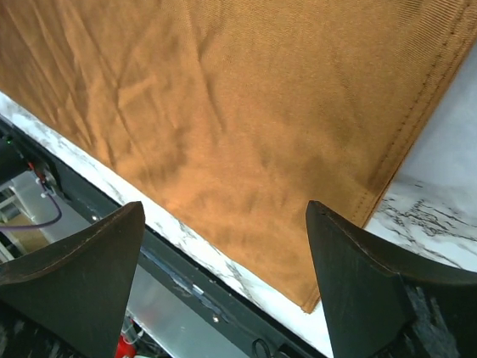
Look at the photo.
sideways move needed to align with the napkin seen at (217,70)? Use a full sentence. The TCP must translate sideways to align with the napkin seen at (217,70), by 0.4 cm to the left.
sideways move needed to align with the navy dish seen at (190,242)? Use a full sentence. No navy dish in view, so I can't say.
